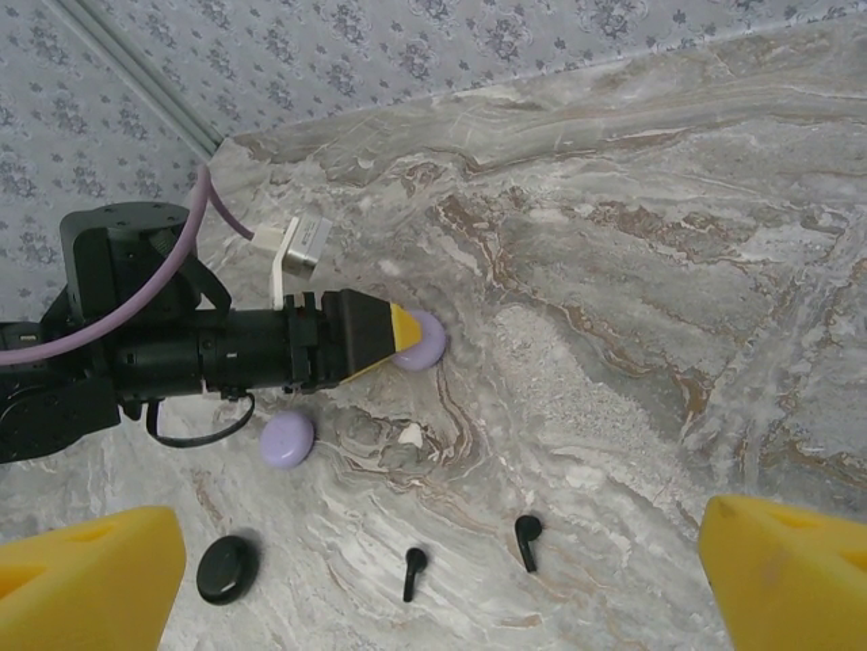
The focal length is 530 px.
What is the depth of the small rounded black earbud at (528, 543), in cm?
30.8
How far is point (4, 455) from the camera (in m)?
0.259
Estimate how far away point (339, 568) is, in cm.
37.4
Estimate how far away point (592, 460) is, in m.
0.337
